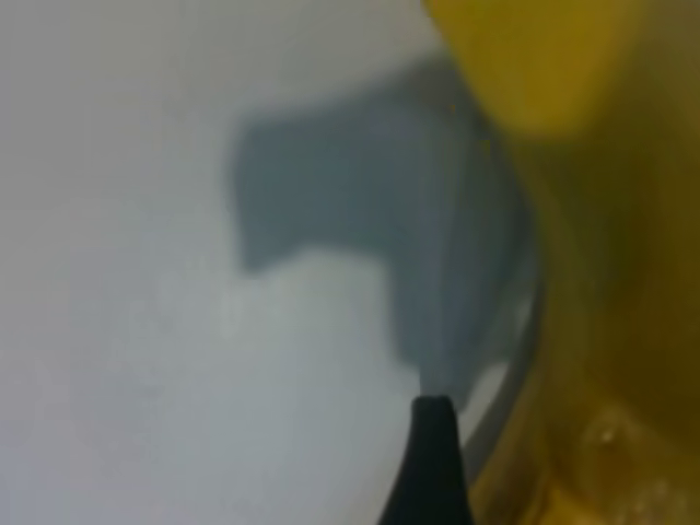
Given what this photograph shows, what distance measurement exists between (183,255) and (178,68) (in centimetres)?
3.3

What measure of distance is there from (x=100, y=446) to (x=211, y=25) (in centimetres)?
8.3

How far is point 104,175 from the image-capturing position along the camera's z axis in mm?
98

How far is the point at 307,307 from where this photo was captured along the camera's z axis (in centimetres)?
10.8

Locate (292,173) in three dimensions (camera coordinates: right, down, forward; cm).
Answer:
(-1.1, -1.4, 10.1)

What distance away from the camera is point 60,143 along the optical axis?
9.7 cm

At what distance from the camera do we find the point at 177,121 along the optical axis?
0.319 ft

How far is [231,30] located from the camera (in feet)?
0.309

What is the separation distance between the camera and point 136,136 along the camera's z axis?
0.097m

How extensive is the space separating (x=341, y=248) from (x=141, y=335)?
0.135 ft

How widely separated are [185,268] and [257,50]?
0.041 meters

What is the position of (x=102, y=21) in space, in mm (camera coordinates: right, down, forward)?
(-41, -37, 92)

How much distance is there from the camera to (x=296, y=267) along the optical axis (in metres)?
0.106

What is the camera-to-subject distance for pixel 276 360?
11.1 cm

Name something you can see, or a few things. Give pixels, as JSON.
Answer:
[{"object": "banana", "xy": [569, 66]}]
